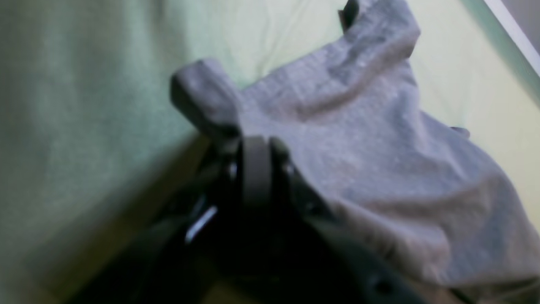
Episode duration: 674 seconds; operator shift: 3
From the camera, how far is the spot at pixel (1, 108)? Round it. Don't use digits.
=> seventeen centimetres
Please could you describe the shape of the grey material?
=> Irregular, with folds and raised edges
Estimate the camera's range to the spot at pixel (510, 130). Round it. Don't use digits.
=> fifty centimetres
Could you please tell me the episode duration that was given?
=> The episode duration given is 674 seconds.
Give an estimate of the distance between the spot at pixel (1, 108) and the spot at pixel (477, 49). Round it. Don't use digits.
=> fifty-eight centimetres
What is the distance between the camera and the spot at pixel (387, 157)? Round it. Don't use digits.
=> twenty-seven centimetres
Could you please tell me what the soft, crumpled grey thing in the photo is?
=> It is a piece of grey fabric.
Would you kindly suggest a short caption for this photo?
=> Gripper reaching toward crumpled grey cloth
